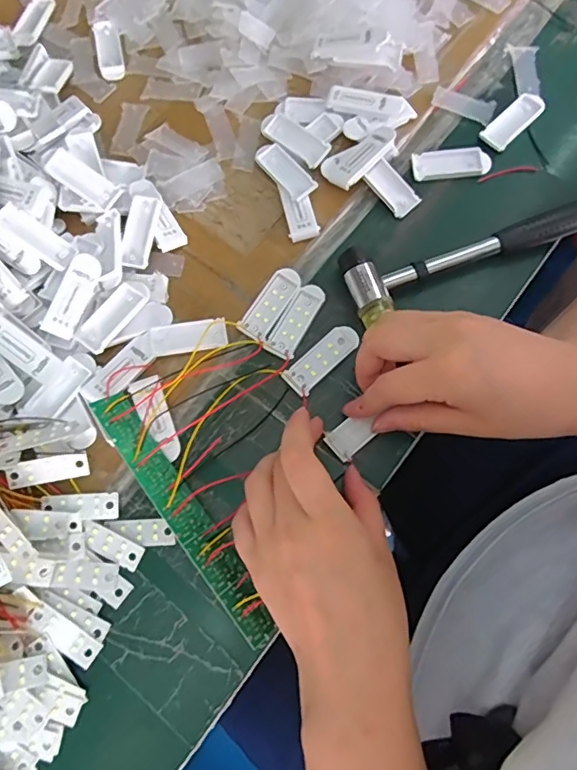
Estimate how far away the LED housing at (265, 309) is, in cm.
36.0
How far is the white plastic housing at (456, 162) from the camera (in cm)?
38.5
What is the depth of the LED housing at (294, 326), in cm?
35.6
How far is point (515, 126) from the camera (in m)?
0.392
